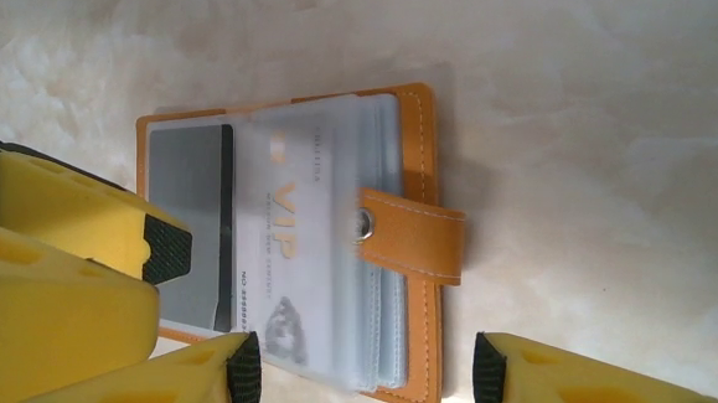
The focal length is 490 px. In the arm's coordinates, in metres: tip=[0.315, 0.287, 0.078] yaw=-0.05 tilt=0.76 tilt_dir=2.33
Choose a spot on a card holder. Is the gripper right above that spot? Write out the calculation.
Card holder: at (416, 241)
Where the gripper would land: (489, 296)
Offset right in the picture ~ -0.015 m
Offset up in the picture ~ 0.018 m
Picture right, in the arm's axes = (cos(yaw), sin(yaw)) = (cos(-0.05), sin(-0.05)) = (0.999, -0.050)
Picture up, in the arm's axes = (-sin(yaw), cos(yaw)) = (0.050, 0.999)
Move = offset right * picture right + offset up * picture up = -0.015 * (0.999, -0.050) + 0.018 * (0.050, 0.999) = (-0.014, 0.019) m
Goal = tip + move = (0.315, 0.287) + (-0.014, 0.019) = (0.301, 0.306) m
Length of the move = sqrt((-0.014)**2 + 0.019**2) = 0.024 m
Lined up (within 0.02 m)? 0.024 >= 0.02, so no
